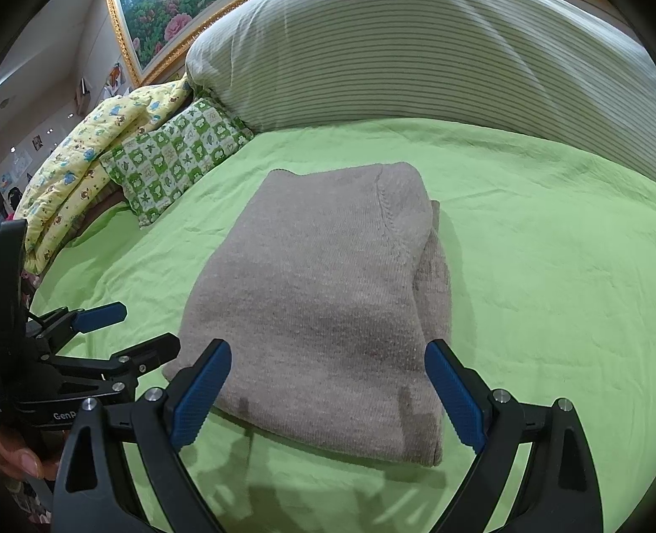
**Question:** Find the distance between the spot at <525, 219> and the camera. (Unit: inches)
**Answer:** approx. 8.8 inches

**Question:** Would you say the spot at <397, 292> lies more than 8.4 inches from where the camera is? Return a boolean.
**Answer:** false

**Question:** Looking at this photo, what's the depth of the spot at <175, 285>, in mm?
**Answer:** approx. 305 millimeters

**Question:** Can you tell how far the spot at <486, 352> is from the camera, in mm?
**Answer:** approx. 165 millimeters

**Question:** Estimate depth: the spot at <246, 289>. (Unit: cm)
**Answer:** approx. 18.9 centimeters

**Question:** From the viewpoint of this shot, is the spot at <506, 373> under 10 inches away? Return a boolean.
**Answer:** true

